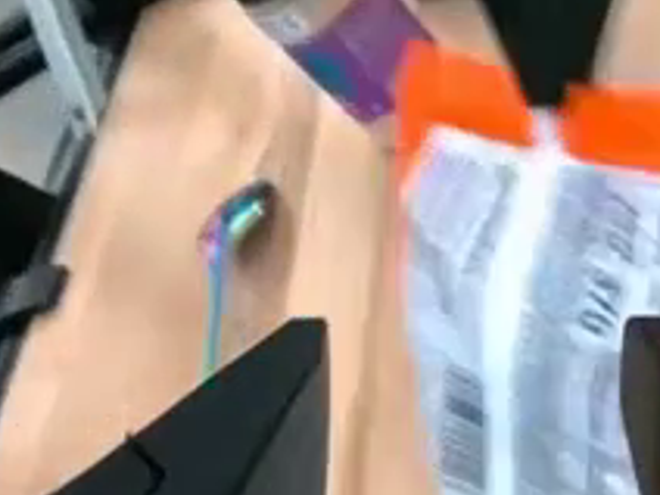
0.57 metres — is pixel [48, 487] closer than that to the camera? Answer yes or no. Yes.
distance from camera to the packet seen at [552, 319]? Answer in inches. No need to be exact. The depth is 8 inches.
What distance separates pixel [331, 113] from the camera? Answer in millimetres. Approximately 460 millimetres.
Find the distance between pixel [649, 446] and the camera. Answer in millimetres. Looks like 97 millimetres.
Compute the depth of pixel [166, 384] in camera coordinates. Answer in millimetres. Maybe 427 millimetres.
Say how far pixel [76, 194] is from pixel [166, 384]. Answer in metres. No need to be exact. 0.20 metres
